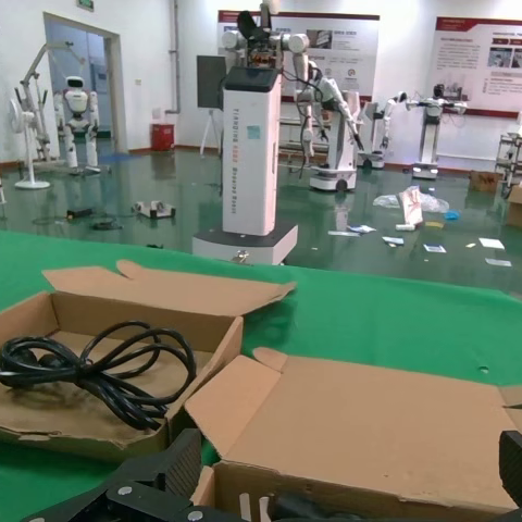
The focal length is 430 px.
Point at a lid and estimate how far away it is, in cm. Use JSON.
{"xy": [164, 288], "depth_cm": 65.0}
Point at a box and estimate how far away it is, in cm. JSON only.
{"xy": [58, 418], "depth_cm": 38.7}
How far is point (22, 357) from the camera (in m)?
0.414
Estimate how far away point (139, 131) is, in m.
6.516
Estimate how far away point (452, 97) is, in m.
6.023
